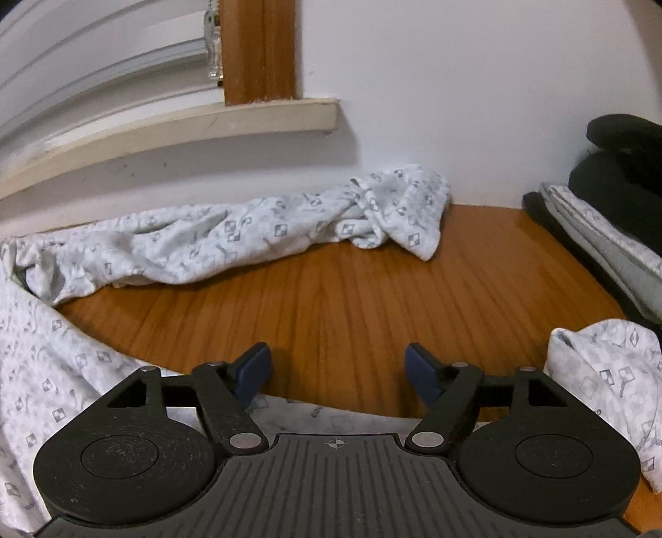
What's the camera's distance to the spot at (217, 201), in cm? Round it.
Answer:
33cm from the camera.
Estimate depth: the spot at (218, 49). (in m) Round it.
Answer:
Close to 0.26m.
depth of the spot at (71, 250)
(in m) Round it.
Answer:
0.22m, roughly.
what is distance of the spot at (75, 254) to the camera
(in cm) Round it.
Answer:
The camera is 21cm from the spot at (75, 254).
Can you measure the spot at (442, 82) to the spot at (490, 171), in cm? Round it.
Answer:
It's about 12cm.
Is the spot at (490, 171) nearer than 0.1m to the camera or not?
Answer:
no
